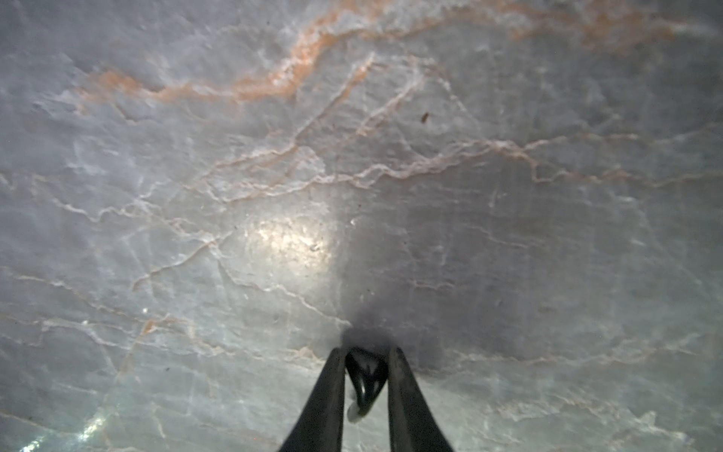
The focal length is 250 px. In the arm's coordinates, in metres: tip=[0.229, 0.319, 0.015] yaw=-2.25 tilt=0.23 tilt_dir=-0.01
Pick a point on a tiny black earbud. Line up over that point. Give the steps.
Tiny black earbud: pixel (365, 377)
Spot straight below the gripper: (362, 362)
Gap right in the picture ≈ 0.001 m
Gap up in the picture ≈ -0.003 m
Picture right, in the arm's axes = (cos(yaw), sin(yaw)) = (cos(-2.25), sin(-2.25)) = (-0.628, -0.778)
Picture up, in the arm's axes = (-sin(yaw), cos(yaw)) = (0.778, -0.628)
Move = gap right × picture right + gap up × picture up = 0.001 × (-0.628, -0.778) + (-0.003) × (0.778, -0.628) = (-0.003, 0.001) m
Goal = tip + move = (0.229, 0.319) + (-0.003, 0.001) = (0.226, 0.320) m
Distance to move = √((-0.003)² + 0.001²) = 0.003 m
Lined up to begin with (within 0.02 m)? 0.003 < 0.02, so yes
